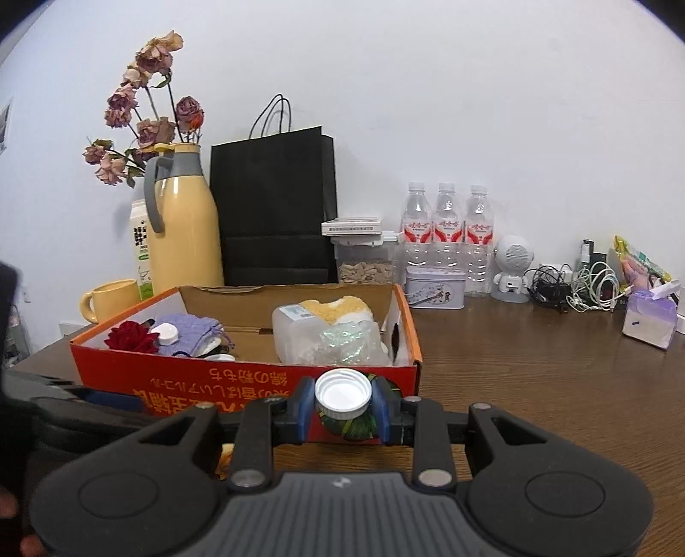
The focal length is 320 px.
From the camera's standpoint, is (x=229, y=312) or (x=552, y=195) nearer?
(x=229, y=312)

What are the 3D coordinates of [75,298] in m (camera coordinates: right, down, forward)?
(-1.014, -0.041, 0.889)

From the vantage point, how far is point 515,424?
0.08 metres

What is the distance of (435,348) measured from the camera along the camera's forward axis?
1.273ft

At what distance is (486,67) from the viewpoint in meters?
0.49

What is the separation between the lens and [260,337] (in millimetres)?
425

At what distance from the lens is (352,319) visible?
346 millimetres

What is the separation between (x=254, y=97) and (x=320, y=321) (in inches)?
24.07

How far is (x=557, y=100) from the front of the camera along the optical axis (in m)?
0.48

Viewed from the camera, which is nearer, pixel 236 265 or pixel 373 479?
pixel 373 479

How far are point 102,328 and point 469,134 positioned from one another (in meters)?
0.71

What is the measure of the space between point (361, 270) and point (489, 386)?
0.32 meters

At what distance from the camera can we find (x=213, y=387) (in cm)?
21.5

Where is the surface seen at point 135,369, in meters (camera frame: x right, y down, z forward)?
(-0.173, 0.050, 0.220)

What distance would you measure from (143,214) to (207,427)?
655 millimetres

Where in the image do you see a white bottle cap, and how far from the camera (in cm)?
(343, 393), 12.0 cm

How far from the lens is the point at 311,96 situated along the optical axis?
0.58 meters

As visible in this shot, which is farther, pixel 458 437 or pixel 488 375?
pixel 488 375
